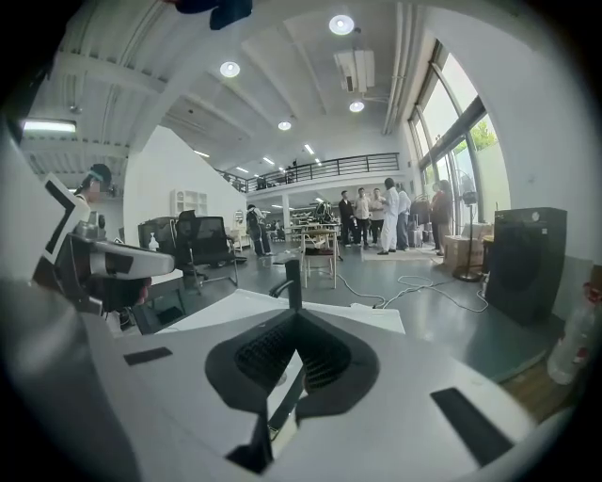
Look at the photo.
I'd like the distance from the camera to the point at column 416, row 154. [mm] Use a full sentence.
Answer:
The camera is separated from the point at column 416, row 154 by 3589 millimetres.
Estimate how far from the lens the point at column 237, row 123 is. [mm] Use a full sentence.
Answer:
The point at column 237, row 123 is at a depth of 5257 millimetres.
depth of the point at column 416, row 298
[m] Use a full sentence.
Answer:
Looking through the camera, the point at column 416, row 298 is about 1.120 metres away.
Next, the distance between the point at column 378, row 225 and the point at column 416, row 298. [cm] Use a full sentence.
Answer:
The real-world distance between the point at column 378, row 225 and the point at column 416, row 298 is approximately 308.5 centimetres.
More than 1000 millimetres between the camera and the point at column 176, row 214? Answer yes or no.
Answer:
Yes.
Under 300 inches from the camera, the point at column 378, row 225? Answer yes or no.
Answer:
Yes.
